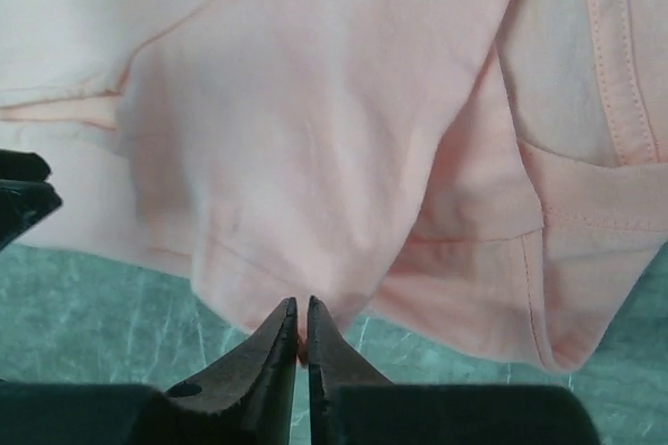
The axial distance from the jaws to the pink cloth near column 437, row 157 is 6.4 cm.
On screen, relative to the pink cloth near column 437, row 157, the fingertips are lower.
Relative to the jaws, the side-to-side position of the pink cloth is 5.4 cm to the right.
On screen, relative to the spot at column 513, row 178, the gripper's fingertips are lower.
